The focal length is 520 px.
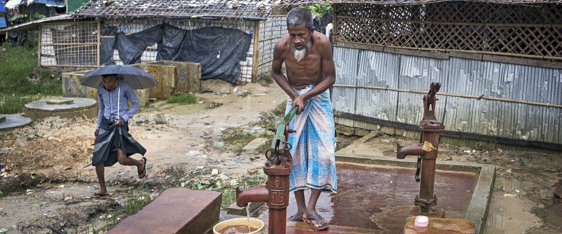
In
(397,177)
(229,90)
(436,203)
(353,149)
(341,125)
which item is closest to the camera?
(436,203)

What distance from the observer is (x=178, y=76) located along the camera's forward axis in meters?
15.3

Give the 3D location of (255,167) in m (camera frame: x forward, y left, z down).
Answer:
(7.57, 0.37, 0.75)

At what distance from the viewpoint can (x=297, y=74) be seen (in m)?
4.25

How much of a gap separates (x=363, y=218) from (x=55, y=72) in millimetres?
15622

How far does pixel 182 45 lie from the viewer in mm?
16344

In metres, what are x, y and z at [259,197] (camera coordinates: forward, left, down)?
(2.83, 0.12, 0.44)

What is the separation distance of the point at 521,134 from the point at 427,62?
70.2 inches

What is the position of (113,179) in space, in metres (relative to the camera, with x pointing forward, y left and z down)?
(7.35, 2.39, 0.90)

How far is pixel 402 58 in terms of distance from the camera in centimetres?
852

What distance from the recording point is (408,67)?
847 cm

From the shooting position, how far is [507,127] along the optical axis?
7797mm

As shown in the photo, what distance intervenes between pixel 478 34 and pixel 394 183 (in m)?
3.30

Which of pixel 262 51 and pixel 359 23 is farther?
pixel 262 51

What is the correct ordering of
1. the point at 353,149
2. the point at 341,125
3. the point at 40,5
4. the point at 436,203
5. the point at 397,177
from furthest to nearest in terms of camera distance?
the point at 40,5, the point at 341,125, the point at 353,149, the point at 397,177, the point at 436,203

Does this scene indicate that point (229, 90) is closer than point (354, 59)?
No

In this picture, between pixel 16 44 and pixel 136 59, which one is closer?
pixel 136 59

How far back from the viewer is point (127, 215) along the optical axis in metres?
5.70

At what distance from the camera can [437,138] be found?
13.3ft

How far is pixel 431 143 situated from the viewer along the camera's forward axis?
13.2 feet

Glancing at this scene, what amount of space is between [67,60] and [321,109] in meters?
15.6

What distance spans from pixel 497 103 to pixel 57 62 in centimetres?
1487

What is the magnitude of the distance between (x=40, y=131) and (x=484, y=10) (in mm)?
8059
